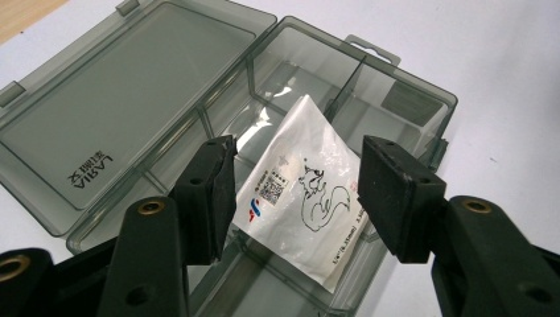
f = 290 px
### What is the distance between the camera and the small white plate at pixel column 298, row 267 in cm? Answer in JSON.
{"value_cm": null}

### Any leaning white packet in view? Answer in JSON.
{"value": true}

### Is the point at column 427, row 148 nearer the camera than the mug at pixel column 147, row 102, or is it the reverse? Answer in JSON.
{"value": null}

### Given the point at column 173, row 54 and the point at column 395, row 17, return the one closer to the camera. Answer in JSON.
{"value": "point at column 173, row 54"}

